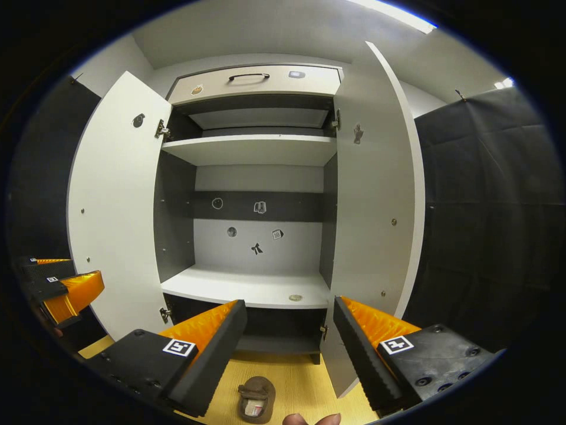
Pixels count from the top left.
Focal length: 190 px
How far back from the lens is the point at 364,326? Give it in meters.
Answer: 0.090 m.
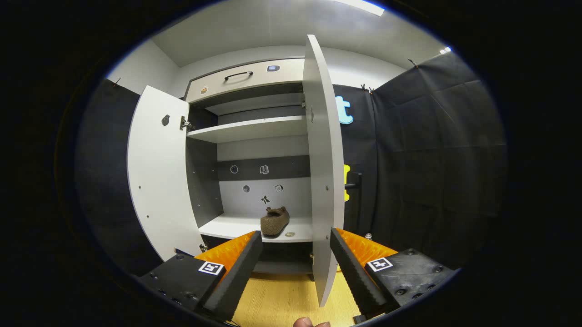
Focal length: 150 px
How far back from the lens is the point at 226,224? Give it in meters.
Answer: 0.577 m.
